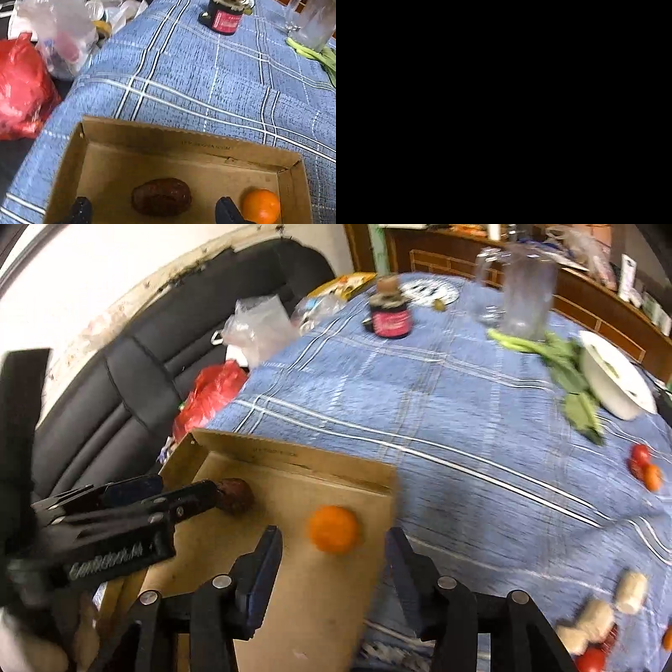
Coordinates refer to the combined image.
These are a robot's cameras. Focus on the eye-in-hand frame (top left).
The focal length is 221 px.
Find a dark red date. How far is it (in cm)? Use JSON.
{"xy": [161, 197], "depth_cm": 15.3}
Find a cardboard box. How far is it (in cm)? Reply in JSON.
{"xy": [296, 187], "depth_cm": 17.6}
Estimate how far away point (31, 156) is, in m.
0.180
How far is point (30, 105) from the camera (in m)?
0.467
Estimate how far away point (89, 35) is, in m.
0.588
